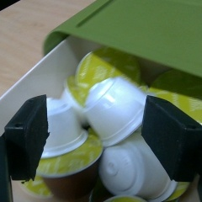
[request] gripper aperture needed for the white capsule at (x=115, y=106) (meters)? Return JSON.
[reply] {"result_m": 0.042}
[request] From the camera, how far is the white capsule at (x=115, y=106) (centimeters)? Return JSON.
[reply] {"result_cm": 11.6}
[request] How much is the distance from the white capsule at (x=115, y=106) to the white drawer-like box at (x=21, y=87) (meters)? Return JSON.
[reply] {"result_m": 0.070}
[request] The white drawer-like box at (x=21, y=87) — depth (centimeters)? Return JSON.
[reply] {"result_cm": 13.5}
